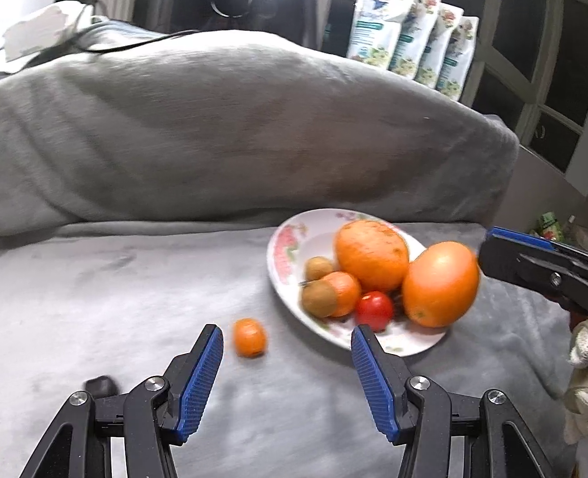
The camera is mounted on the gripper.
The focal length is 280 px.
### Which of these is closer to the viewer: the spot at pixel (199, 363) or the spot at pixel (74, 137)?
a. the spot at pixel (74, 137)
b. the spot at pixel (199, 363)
b

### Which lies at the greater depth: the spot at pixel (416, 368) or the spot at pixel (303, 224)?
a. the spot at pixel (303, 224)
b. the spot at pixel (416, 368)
a

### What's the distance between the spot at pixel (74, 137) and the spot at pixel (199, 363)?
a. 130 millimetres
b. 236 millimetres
b

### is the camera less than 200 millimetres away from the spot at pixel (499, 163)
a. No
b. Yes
a

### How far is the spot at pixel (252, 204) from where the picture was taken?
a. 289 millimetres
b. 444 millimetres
a

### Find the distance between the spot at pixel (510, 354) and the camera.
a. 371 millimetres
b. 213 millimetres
b

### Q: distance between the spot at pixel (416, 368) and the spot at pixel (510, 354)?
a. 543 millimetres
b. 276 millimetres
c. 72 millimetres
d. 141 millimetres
d

